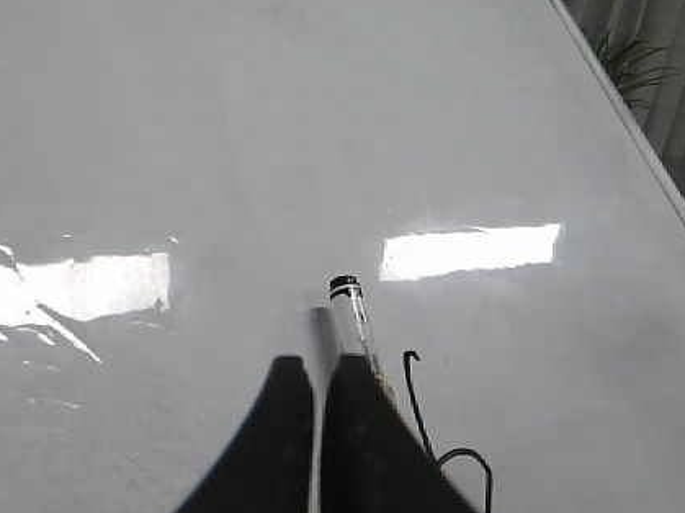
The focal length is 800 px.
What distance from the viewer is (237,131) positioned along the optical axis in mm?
387

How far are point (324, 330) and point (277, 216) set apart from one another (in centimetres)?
5.8

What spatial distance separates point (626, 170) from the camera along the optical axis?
0.62 meters

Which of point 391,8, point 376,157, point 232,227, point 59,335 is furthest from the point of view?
point 391,8

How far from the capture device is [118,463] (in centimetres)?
28.8

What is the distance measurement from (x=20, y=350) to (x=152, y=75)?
146 millimetres

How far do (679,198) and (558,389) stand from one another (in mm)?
273

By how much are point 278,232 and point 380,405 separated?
0.28 meters

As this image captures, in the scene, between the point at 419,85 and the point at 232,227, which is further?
the point at 419,85

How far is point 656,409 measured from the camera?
504 millimetres

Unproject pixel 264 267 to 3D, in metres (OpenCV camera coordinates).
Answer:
(-0.035, 0.005, 0.364)

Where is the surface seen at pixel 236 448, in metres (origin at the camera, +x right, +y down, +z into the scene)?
(-0.011, 0.020, 0.088)

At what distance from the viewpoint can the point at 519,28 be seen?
61.1 centimetres

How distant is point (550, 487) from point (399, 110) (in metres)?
0.22

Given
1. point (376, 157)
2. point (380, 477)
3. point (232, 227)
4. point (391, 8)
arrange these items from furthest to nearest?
1. point (391, 8)
2. point (376, 157)
3. point (232, 227)
4. point (380, 477)

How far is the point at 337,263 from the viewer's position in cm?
39.3

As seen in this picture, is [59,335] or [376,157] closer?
[59,335]

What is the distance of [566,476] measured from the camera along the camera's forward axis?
0.43 m

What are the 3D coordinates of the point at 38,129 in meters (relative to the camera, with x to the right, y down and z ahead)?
(-0.122, -0.051, 0.318)

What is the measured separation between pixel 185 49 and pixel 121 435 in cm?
19.0

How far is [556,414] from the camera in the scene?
0.45 meters

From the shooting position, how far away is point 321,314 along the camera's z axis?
0.37m

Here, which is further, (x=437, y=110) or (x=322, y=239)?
(x=437, y=110)
